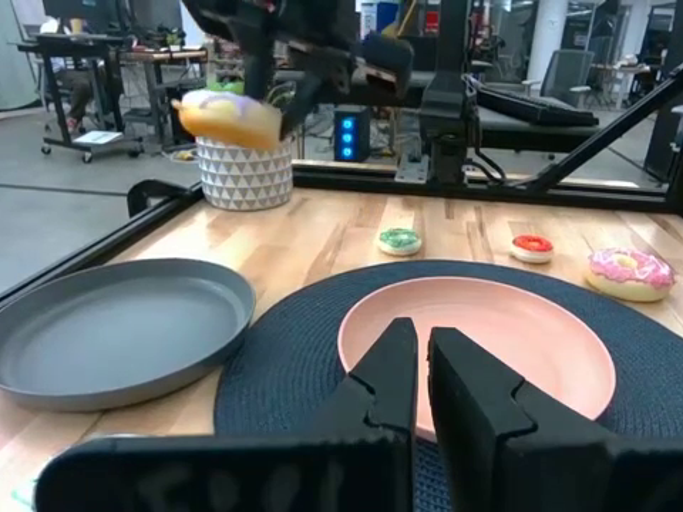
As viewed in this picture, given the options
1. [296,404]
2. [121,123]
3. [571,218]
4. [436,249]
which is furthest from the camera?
[121,123]

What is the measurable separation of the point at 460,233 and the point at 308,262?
22.0 cm

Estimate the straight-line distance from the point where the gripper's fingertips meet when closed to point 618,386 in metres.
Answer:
0.308

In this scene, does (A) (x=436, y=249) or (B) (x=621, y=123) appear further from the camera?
(B) (x=621, y=123)

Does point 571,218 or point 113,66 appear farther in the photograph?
point 113,66

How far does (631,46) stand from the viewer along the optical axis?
4057 mm

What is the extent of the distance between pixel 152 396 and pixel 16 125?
5.735 metres

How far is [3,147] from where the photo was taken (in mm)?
4279

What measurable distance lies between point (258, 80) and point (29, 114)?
6072 mm

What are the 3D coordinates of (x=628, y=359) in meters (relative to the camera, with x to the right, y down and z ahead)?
(0.242, 0.087, 0.364)

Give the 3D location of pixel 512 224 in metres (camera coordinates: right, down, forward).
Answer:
(0.254, -0.047, 0.661)

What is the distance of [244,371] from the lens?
1.190 feet

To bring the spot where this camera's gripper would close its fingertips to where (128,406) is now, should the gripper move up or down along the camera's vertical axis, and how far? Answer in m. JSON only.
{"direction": "down", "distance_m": 0.086}

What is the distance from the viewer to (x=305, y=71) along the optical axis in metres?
0.383

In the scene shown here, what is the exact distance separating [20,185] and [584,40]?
4.791m

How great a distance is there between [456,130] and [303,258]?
32.2 centimetres

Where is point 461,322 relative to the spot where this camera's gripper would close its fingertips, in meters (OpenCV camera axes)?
(0.085, 0.038, 0.288)

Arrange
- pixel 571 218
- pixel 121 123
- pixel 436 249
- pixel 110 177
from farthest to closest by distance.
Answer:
pixel 121 123, pixel 110 177, pixel 571 218, pixel 436 249

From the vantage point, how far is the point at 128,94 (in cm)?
480.6

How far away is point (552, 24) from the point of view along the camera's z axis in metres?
3.889

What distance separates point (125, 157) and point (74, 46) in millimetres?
882

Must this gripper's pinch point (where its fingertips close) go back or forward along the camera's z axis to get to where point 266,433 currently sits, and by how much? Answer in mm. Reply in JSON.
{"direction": "forward", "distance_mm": 197}

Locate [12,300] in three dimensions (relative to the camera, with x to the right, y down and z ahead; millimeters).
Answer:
(-289, 40, 432)

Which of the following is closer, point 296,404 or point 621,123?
point 296,404

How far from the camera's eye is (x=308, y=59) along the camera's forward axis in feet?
1.233

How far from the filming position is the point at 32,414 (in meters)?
0.333

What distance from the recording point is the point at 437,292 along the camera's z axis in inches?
16.48
